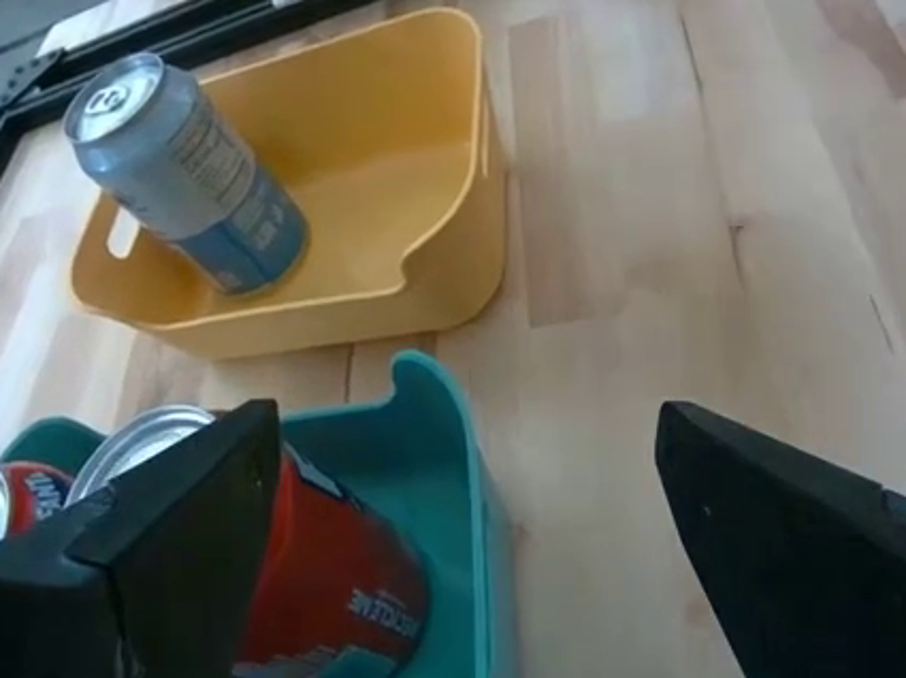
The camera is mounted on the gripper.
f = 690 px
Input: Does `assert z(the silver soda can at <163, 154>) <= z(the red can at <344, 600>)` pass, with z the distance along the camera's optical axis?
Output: No.
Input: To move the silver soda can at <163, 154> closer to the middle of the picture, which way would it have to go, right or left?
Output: Right.
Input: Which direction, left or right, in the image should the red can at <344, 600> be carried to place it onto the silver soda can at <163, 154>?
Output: Left.
